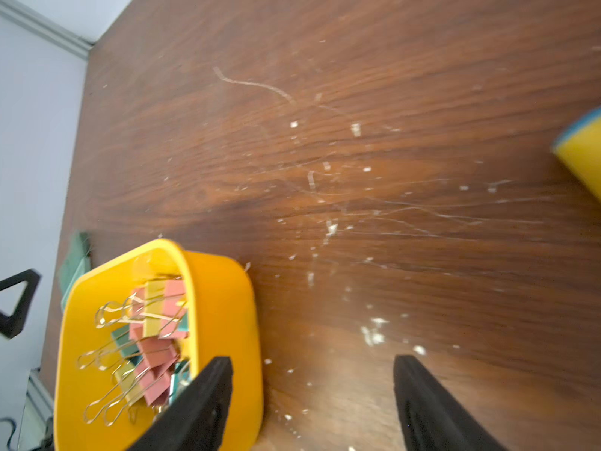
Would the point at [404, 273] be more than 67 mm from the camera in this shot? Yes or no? Yes.
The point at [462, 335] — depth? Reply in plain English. It's about 128 mm away.
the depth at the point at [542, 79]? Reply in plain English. The camera is 124 mm from the point at [542, 79].
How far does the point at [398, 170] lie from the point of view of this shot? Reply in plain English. About 158 mm from the camera.
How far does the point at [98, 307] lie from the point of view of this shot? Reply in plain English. 294 mm.
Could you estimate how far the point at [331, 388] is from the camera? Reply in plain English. 163 mm, roughly.
